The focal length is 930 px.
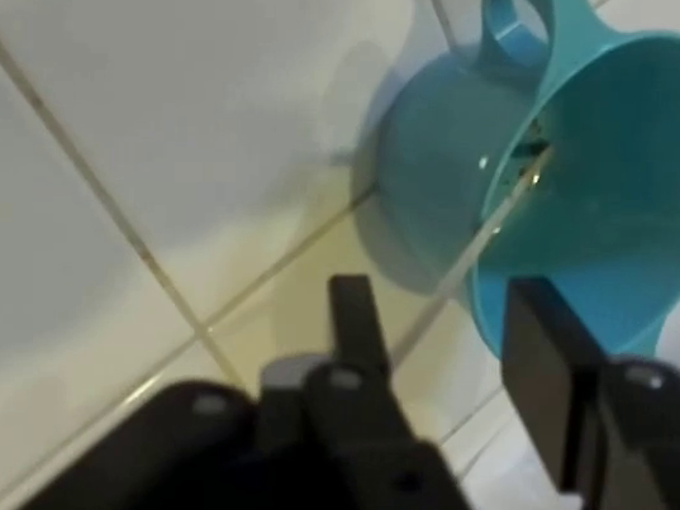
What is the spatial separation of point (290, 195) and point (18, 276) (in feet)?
0.261

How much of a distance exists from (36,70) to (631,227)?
0.182 metres

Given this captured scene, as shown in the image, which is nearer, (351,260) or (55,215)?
(55,215)

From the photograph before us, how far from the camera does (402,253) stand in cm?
29.9

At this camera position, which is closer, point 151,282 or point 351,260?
point 151,282

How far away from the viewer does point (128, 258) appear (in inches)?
9.63

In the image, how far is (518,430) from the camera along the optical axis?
0.368m

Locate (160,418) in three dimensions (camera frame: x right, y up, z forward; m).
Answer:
(-0.023, -0.021, 0.116)

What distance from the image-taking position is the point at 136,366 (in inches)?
10.18

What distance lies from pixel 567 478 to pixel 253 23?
14.5cm

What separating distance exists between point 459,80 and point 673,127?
2.61 inches

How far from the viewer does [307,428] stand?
122 mm

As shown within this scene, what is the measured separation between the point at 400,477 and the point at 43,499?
0.039m

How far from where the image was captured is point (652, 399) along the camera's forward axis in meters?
0.126

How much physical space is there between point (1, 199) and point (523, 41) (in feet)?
0.438

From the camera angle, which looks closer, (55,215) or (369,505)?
(369,505)

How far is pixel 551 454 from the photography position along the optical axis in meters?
0.149

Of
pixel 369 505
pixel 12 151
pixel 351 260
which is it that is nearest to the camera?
pixel 369 505

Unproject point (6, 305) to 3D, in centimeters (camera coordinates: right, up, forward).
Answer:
(-8.4, -1.3, 23.0)

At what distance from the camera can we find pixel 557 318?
0.153 meters

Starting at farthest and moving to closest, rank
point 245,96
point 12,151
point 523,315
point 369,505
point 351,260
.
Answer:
1. point 351,260
2. point 245,96
3. point 12,151
4. point 523,315
5. point 369,505

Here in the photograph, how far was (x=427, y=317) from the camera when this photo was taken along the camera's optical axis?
317 millimetres

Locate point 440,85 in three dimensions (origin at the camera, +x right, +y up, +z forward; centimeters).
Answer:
(2.7, 4.7, 25.9)
